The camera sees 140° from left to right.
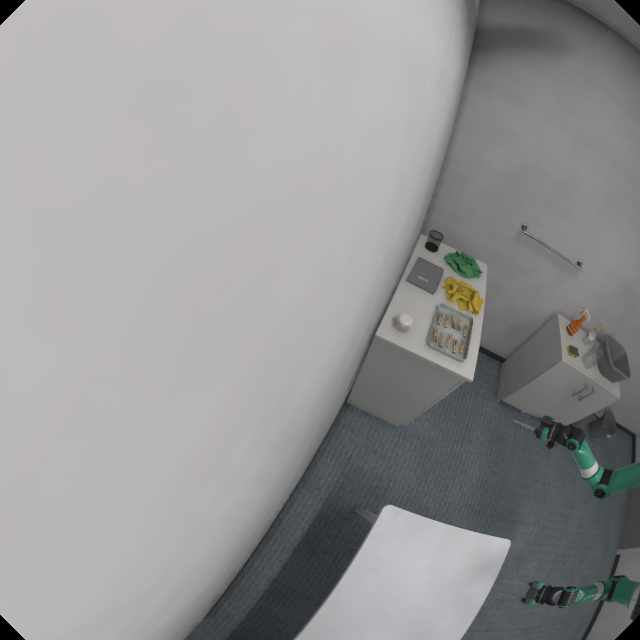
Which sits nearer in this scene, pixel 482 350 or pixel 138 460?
pixel 138 460

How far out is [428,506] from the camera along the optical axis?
1.360 meters

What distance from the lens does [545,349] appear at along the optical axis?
4.477 feet

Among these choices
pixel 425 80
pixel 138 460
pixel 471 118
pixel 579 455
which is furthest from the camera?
pixel 471 118

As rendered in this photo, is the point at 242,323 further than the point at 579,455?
No

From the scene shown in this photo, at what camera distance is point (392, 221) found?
0.319m

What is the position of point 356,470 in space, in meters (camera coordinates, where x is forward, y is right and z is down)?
(1.525, 0.241, 0.994)

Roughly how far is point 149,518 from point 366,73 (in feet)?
0.734

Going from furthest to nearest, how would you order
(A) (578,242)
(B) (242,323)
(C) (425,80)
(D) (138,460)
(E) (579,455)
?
(A) (578,242)
(E) (579,455)
(C) (425,80)
(B) (242,323)
(D) (138,460)

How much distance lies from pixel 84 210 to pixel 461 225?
1741 mm

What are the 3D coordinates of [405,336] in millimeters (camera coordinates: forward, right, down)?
(1014, 344, 66)

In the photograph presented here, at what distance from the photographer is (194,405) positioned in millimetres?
85

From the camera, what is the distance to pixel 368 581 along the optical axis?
621 millimetres

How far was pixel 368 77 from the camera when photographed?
0.279ft

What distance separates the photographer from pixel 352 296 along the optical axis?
0.915 feet

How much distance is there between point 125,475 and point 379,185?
230 millimetres

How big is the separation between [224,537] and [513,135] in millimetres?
1726

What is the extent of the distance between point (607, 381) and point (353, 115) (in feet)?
7.566

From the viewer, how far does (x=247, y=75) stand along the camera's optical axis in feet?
0.132

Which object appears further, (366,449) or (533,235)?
(366,449)

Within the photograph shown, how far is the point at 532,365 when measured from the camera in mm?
1466

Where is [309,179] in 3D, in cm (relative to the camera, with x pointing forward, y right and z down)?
(9.1, -0.4, -5.4)

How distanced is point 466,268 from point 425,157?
102.6cm
